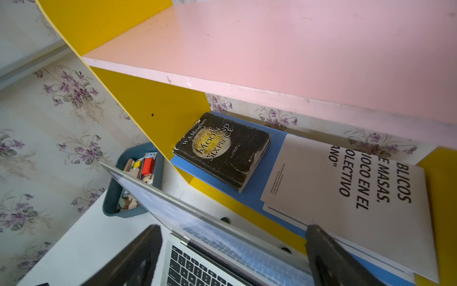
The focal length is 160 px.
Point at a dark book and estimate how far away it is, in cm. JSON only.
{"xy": [221, 145], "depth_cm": 40.4}
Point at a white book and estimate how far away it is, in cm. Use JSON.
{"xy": [348, 191], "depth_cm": 26.0}
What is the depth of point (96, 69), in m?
0.253
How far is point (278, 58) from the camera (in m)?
0.124
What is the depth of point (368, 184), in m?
0.260
